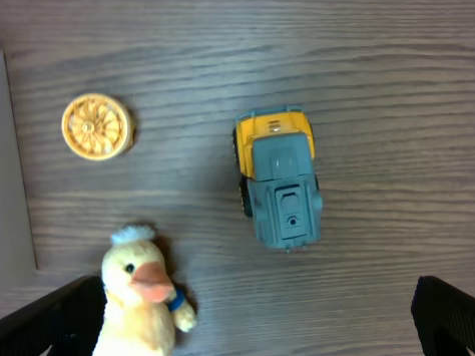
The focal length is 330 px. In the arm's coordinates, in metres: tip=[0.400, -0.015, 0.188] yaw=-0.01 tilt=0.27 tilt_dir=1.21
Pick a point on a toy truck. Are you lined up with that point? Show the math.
Toy truck: pixel (273, 137)
Where the gripper would land: (233, 176)
Gap right in the image ≈ 0.025 m
Gap up in the image ≈ 0.037 m
Image right, in the arm's axes = (cos(yaw), sin(yaw)) = (cos(-0.01), sin(-0.01)) = (1.000, -0.010)
Image up, in the arm's axes = (-sin(yaw), cos(yaw)) = (0.010, 1.000)
Move = gap right * image right + gap up * image up = 0.025 * (1.000, -0.010) + 0.037 * (0.010, 1.000) = (0.025, 0.037) m
Target = tip + move = (0.400, -0.015) + (0.025, 0.037) = (0.425, 0.022) m
Distance to move = sqrt(0.025^2 + 0.037^2) = 0.045 m
Lined up (within 0.02 m)? 0.045 >= 0.02, so no
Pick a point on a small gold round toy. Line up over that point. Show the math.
Small gold round toy: pixel (97, 120)
Where the gripper would land: (233, 176)
Gap right in the image ≈ -0.105 m
Gap up in the image ≈ 0.048 m
Image right, in the arm's axes = (cos(yaw), sin(yaw)) = (cos(-0.01), sin(-0.01)) = (1.000, -0.010)
Image up, in the arm's axes = (-sin(yaw), cos(yaw)) = (0.010, 1.000)
Move = gap right * image right + gap up * image up = -0.105 * (1.000, -0.010) + 0.048 * (0.010, 1.000) = (-0.105, 0.049) m
Target = tip + move = (0.400, -0.015) + (-0.105, 0.049) = (0.295, 0.034) m
Distance to move = sqrt((-0.105)^2 + 0.049^2) = 0.116 m
Lined up before moving (within 0.02 m)? 0.116 >= 0.02, so no
